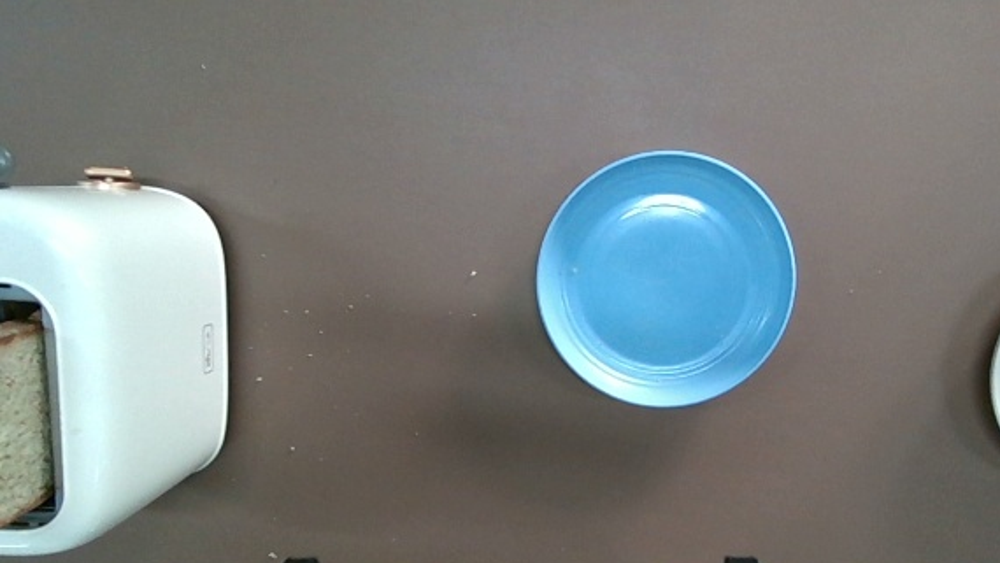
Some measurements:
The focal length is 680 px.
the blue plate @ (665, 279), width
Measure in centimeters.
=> About 19.9 cm, judging by the image.
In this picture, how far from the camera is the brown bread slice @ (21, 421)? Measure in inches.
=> Maybe 15.2 in.
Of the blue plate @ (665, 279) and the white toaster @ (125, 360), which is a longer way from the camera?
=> The blue plate is farther.
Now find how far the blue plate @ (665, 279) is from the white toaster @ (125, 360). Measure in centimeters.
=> Somewhere around 37.7 cm.
